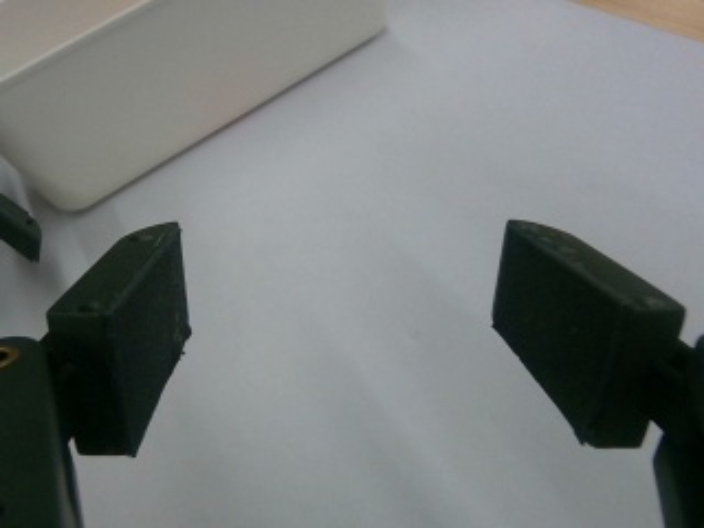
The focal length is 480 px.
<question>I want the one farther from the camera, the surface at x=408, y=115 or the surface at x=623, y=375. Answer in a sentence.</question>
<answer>The surface at x=408, y=115 is deeper.</answer>
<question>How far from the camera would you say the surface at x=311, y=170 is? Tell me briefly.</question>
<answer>About 11.3 inches.</answer>
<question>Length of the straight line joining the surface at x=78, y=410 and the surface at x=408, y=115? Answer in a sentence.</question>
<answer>It comes to 10.7 inches.</answer>
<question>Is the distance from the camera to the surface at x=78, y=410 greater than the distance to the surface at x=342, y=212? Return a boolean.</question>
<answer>False</answer>
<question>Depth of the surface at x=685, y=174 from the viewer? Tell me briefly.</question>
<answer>Somewhere near 9.7 inches.</answer>
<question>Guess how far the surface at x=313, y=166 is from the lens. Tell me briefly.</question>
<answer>Estimated at 11.4 inches.</answer>
